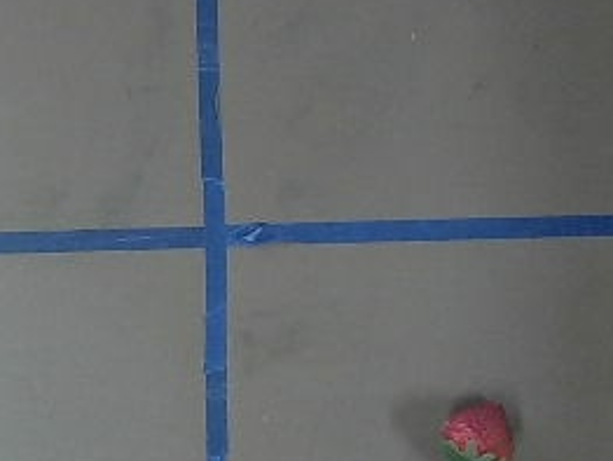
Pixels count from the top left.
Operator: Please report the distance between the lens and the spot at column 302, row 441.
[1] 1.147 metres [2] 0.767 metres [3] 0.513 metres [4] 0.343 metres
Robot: 3
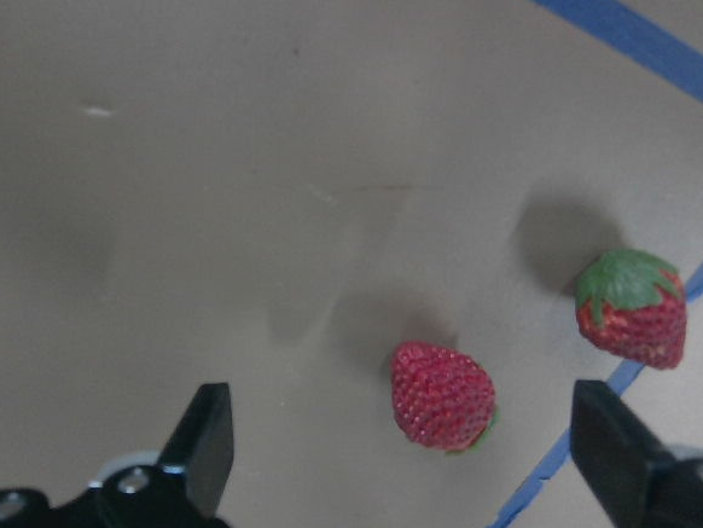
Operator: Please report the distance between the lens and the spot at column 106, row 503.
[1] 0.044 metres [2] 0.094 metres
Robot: 2
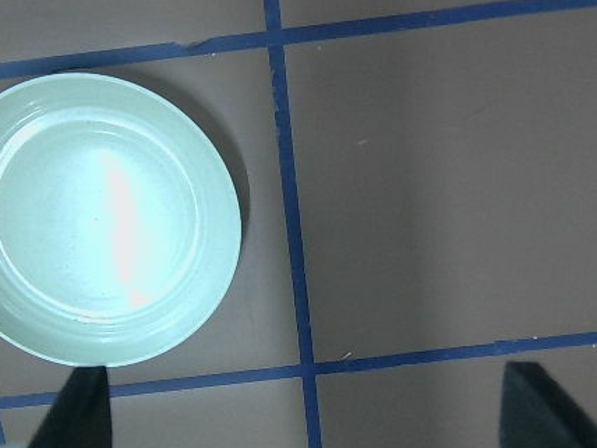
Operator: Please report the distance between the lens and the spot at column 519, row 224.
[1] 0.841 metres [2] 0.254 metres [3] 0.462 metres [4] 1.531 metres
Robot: 3
